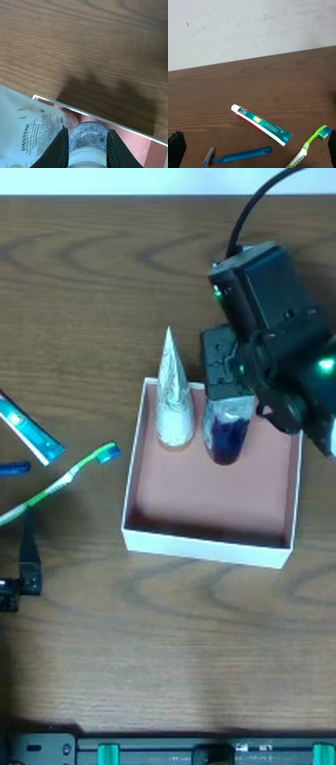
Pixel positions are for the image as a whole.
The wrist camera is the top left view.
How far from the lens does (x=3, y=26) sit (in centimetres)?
36.3

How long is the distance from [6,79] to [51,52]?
0.110m

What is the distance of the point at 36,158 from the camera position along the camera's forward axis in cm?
14.3

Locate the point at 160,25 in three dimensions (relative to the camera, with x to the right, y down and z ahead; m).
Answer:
(0.152, -0.117, 0.313)

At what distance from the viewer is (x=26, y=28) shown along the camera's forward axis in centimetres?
35.4

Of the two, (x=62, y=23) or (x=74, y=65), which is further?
(x=62, y=23)

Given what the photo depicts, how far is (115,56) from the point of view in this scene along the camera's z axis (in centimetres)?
31.3

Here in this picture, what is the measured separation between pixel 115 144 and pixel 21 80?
0.974 feet

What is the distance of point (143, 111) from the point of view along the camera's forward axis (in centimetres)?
28.6

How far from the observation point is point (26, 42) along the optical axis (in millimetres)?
346

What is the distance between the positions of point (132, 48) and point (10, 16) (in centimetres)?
27.9

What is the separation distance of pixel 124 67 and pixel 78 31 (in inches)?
4.76

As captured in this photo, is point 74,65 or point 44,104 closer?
point 44,104

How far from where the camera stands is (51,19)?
0.349 metres

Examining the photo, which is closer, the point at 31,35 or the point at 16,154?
the point at 16,154

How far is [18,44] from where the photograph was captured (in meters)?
0.348

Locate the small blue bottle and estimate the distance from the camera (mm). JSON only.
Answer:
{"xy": [86, 144], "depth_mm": 92}

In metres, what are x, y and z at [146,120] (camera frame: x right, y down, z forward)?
(0.112, 0.066, 0.282)
